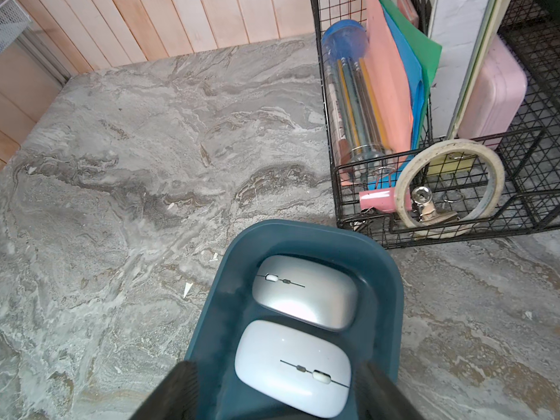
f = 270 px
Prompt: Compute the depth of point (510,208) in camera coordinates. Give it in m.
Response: ~0.285 m.

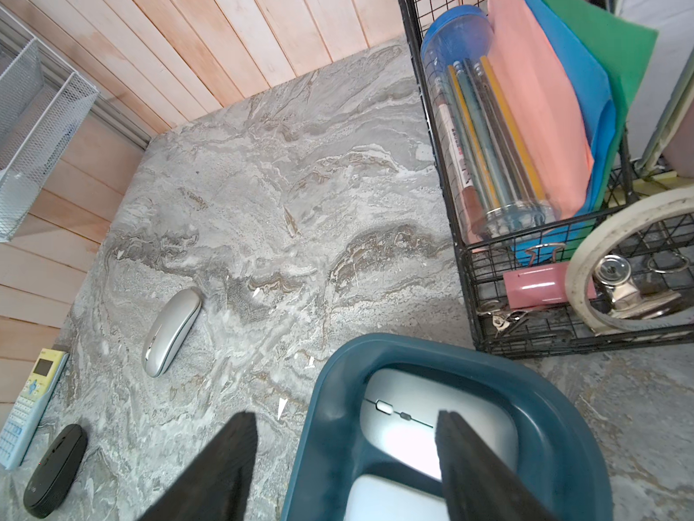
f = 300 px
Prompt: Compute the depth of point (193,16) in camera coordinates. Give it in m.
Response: ~0.487 m.

